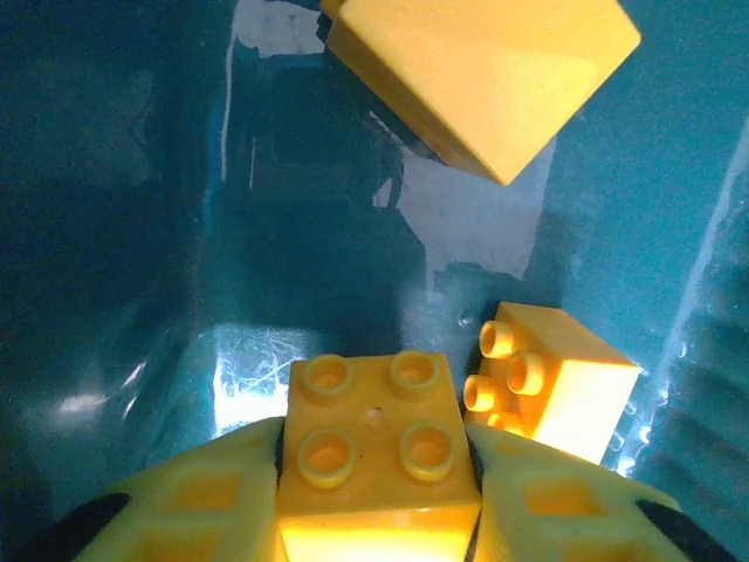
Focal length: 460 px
gripper-frame offset to the yellow lego at 375,433? Reply in plain English.
For the jaws to reach the yellow lego at 375,433, they need to travel 0.0 inches to the left, 0.6 inches up and 0.4 inches back.

